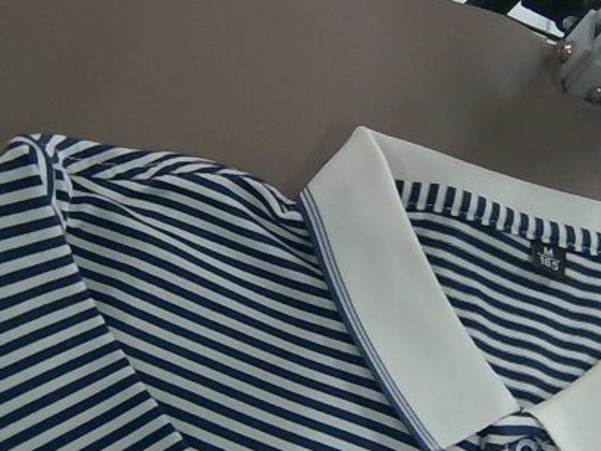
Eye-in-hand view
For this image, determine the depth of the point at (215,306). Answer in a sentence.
From the viewpoint of this photo, the point at (215,306) is 23.1 cm away.
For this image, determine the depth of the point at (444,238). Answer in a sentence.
From the viewpoint of this photo, the point at (444,238) is 26.2 cm away.
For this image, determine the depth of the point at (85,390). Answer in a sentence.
From the viewpoint of this photo, the point at (85,390) is 20.7 cm away.
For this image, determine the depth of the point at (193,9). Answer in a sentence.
From the viewpoint of this photo, the point at (193,9) is 28.8 cm away.
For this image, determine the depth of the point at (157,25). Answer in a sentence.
From the viewpoint of this photo, the point at (157,25) is 28.0 cm away.
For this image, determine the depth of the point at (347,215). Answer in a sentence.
From the viewpoint of this photo, the point at (347,215) is 24.9 cm away.
